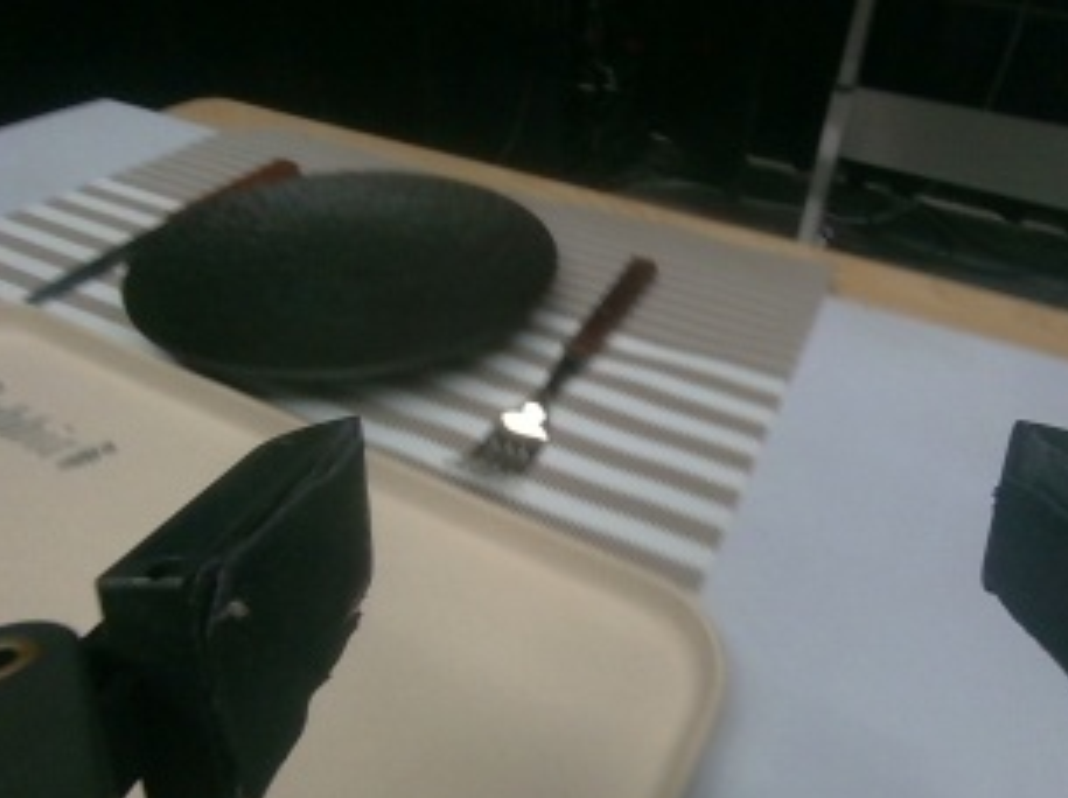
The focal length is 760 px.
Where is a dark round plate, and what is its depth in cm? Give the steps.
Pixel: (337, 271)
Edges: (126, 259), (548, 293)
Span in pixels = √((548 − 126)² + (293 − 259)²) = 423 px
Actual span ≈ 20.7 cm
Depth = focal length × actual span ÷ span in pixels = 760 × 20.7 ÷ 423 = 37.2 cm
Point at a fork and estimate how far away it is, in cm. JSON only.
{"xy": [558, 372], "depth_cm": 35.4}
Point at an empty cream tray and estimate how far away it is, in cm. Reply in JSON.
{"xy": [19, 474], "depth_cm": 28.3}
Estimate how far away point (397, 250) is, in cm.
41.8
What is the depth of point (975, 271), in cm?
178.5
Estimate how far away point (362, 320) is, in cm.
36.7
